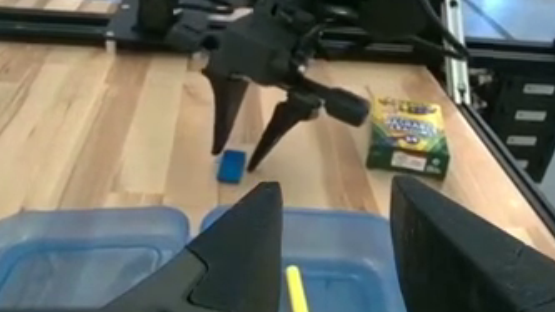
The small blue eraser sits 15.1 in from the gripper's fingertips.
